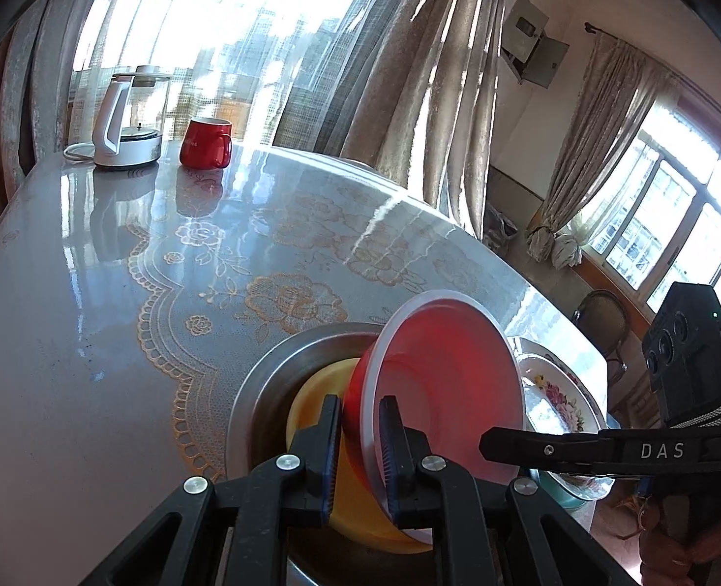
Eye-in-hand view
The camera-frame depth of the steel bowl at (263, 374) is 13.1 cm.
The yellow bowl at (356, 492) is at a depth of 11.3 cm.
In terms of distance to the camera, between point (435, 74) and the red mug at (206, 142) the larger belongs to point (435, 74).
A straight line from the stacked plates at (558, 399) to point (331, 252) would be 32.9 cm long.
